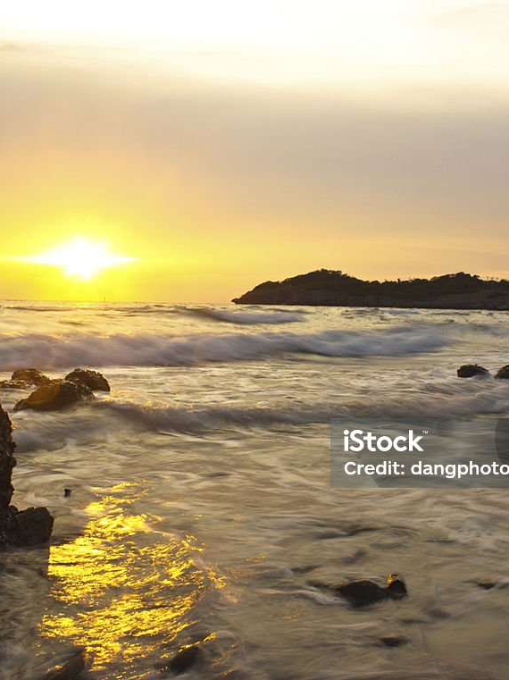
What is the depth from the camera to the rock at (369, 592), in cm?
347.7
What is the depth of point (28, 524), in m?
4.27
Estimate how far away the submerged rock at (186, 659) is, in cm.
283.6
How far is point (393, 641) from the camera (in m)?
3.02
